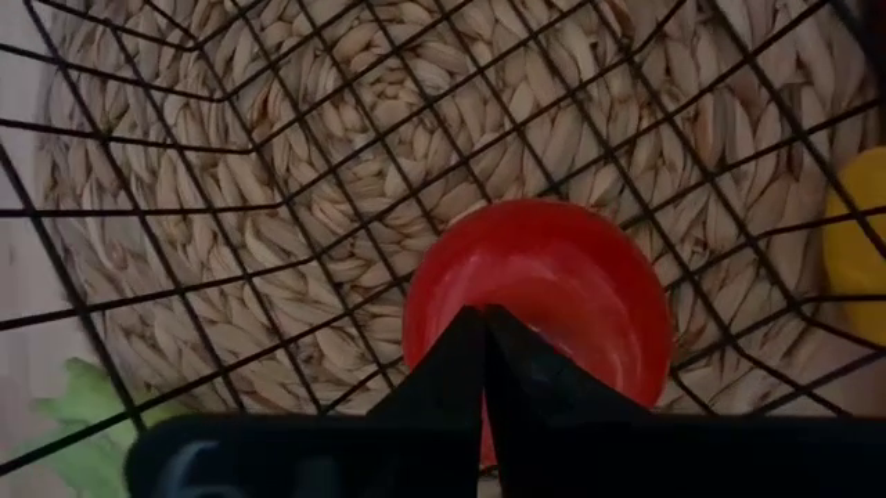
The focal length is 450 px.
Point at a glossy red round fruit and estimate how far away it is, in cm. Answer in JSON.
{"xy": [540, 311], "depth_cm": 10.9}
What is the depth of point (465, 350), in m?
0.08
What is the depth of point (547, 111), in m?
0.18
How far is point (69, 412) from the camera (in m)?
0.17
